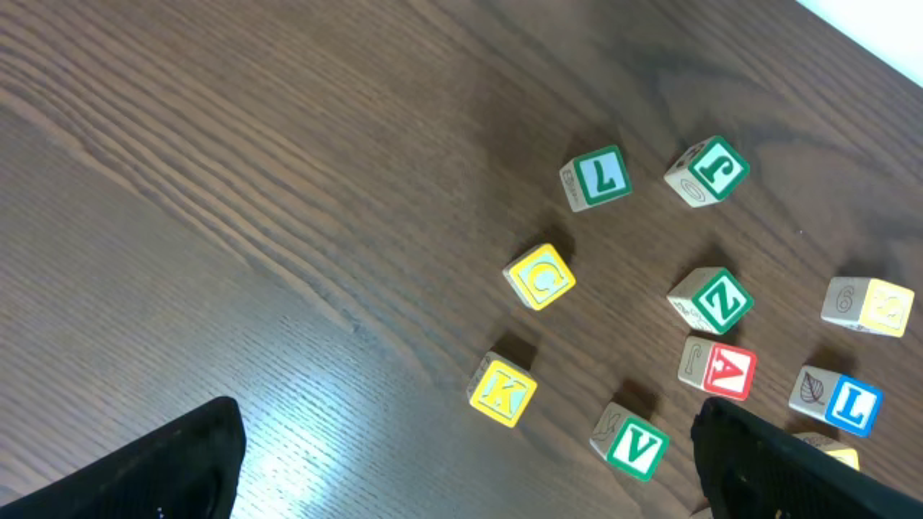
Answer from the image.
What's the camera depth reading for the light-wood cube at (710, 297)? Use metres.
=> 0.281
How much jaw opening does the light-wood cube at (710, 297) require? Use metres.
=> 0.039
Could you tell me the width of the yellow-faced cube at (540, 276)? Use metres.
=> 0.032
